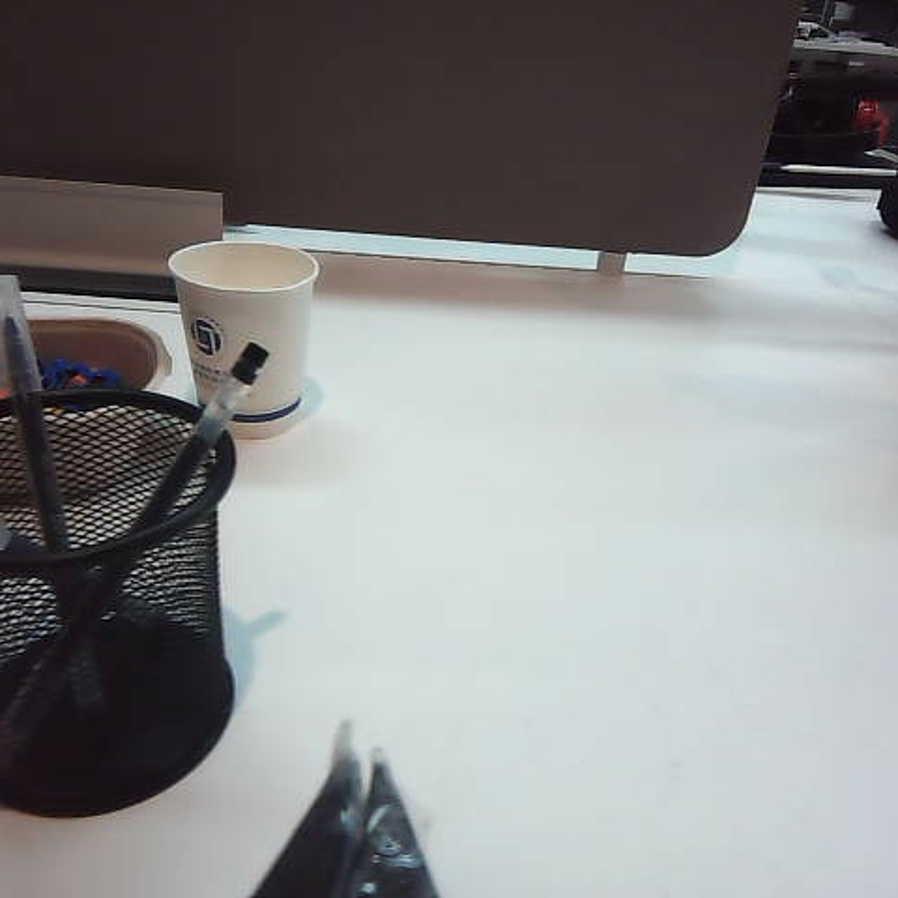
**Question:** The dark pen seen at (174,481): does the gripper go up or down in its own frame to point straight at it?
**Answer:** Down

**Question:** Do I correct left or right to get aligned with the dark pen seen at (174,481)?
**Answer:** Left

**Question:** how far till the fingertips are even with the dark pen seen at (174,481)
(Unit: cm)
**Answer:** 14.0 cm

